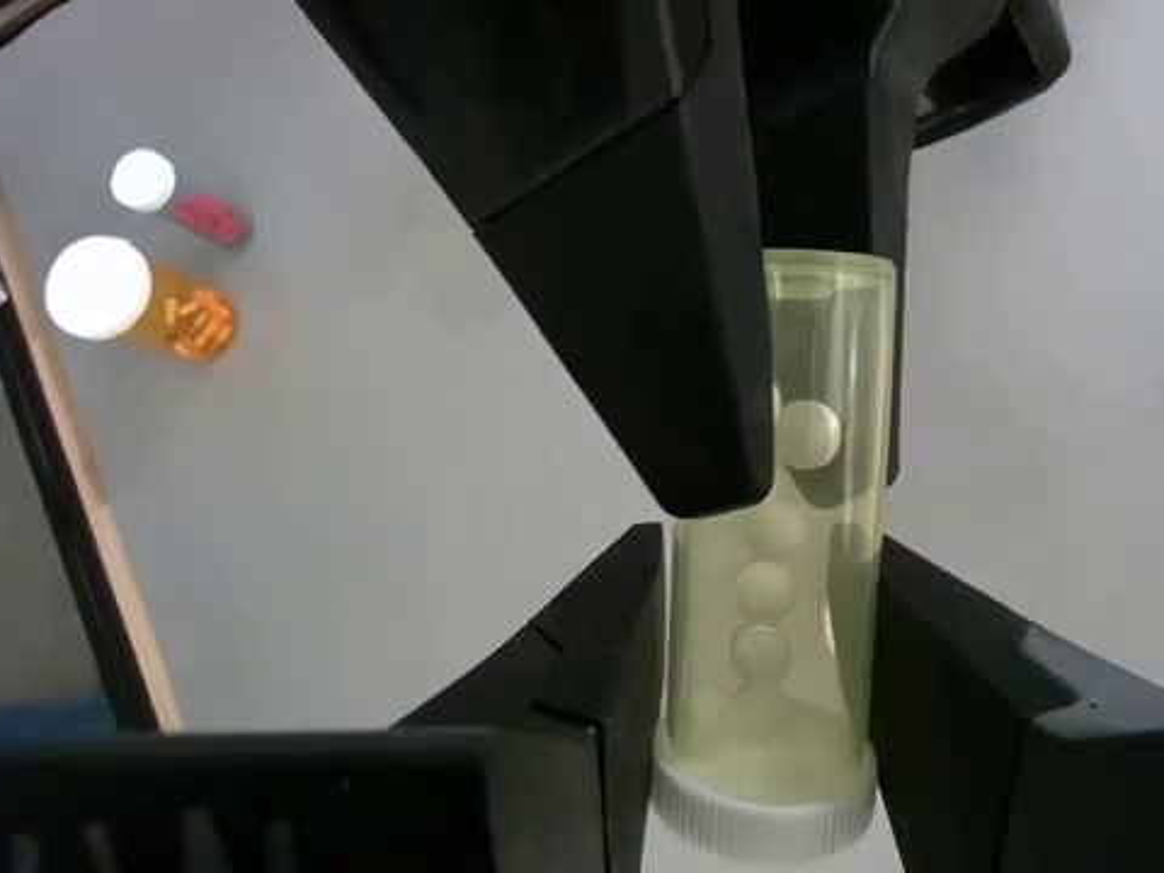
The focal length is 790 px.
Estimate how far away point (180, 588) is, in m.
0.385
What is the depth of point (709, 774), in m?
0.083
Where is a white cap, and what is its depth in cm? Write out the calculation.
Location: (98, 277)
Opposite edges: (47, 288), (151, 288)
Apparent size = 151 - 47 = 104 px
Physical size ≈ 4.5 cm
Distance = focal length × physical size / apparent size = 790 × 4.5 / 104 = 34.2 cm
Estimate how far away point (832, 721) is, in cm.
8.4
